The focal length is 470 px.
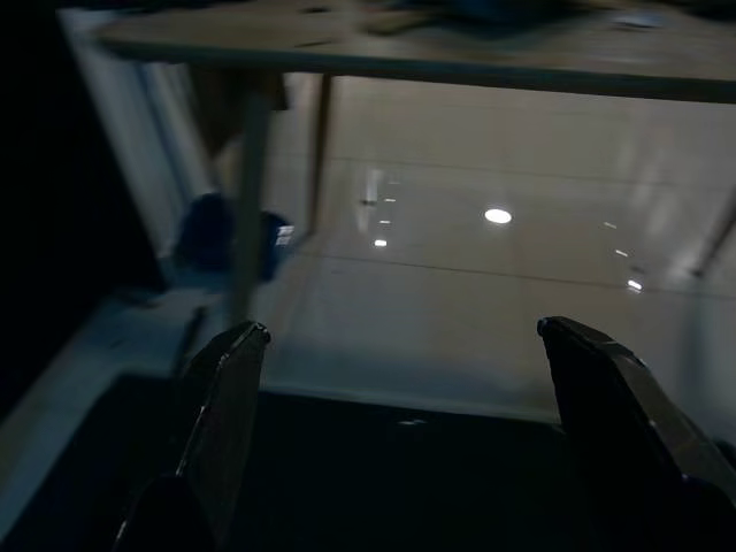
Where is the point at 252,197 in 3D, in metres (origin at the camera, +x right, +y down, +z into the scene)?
(-0.173, -0.116, 0.673)

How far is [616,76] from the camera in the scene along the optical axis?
40.3cm

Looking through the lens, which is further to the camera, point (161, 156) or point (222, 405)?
point (161, 156)

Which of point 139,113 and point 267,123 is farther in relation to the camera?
point 139,113

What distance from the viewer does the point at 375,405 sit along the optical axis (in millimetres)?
937

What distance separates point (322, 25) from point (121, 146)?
635mm

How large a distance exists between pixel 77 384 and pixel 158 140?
1.774ft

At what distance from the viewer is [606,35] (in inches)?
18.97

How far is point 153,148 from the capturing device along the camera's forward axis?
103.0 cm

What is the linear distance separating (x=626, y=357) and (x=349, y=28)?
0.474 meters

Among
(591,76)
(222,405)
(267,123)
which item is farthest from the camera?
(267,123)

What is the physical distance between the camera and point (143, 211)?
3.344ft

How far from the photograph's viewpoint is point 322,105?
3.307 ft

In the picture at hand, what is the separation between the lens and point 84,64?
2.719ft

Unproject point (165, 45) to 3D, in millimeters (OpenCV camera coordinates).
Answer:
(-199, -222, 448)

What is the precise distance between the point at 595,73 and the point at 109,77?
33.93 inches

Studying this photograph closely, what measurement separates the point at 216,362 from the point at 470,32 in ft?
1.602

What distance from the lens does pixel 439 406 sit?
937 mm

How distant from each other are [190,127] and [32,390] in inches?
26.31

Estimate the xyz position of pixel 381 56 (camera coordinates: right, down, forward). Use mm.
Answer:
(6, -198, 421)

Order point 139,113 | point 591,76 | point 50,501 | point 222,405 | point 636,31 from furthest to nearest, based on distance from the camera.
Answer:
point 139,113 > point 50,501 > point 636,31 > point 591,76 > point 222,405

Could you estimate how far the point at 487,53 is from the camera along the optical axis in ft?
1.419

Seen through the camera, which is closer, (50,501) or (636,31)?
(636,31)
